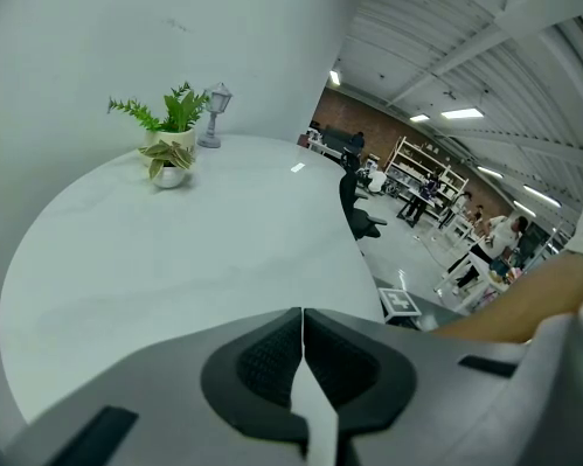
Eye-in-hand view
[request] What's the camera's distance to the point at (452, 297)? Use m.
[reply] 2.126m
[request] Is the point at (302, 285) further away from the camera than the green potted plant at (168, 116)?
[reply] no
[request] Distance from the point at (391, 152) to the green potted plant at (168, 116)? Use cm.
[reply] 549.4cm
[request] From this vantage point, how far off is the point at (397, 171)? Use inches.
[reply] 178.6in
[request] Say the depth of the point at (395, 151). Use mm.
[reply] 4238mm
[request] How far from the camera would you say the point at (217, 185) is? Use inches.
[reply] 13.4in
